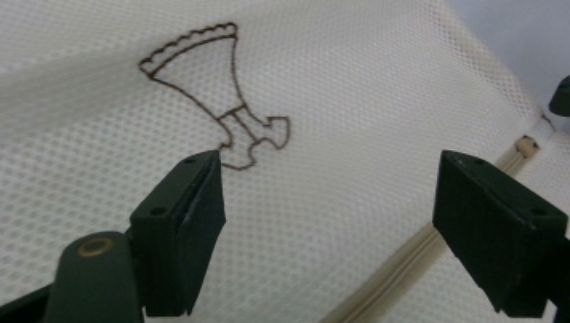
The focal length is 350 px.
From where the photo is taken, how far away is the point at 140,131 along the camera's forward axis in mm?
159

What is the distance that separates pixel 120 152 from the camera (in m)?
0.15

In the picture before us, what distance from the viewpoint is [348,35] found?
0.23 metres

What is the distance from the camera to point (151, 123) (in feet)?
0.53

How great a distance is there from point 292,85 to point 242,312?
0.12 meters

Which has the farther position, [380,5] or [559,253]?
[380,5]

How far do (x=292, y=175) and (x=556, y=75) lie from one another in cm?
26.4

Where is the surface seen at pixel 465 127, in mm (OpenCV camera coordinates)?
(122, -23, 231)

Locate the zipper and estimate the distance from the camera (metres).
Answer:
(404, 255), 0.179 metres

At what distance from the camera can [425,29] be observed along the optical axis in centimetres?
25.9

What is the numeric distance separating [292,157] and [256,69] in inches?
2.16

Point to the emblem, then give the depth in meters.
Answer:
(210, 87), 0.179 meters

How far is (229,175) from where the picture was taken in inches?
6.46

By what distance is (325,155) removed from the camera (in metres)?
0.19

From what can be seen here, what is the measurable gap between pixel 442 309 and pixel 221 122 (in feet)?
0.48

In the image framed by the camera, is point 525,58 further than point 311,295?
Yes

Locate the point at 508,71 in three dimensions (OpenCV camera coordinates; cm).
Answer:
(17.3, -7.0, 26.0)

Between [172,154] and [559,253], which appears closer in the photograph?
[559,253]

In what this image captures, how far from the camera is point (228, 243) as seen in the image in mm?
153
